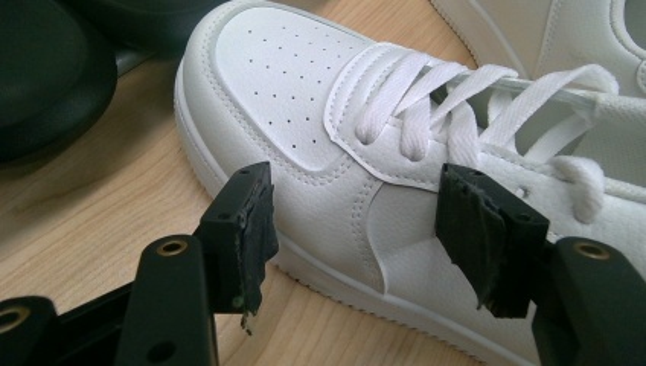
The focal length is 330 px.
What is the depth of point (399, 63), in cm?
12.1
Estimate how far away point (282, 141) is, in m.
0.120
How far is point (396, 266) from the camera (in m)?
0.119
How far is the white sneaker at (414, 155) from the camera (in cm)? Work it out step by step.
Real size ≈ 10.5 cm
Edges: (383, 315), (434, 58)
Apparent size = sqrt((434 - 383)^2 + (315 - 58)^2) = 262 px
Distance from the camera = focal length * real size / apparent size = 330 * 10.5 / 262 = 13.2 cm
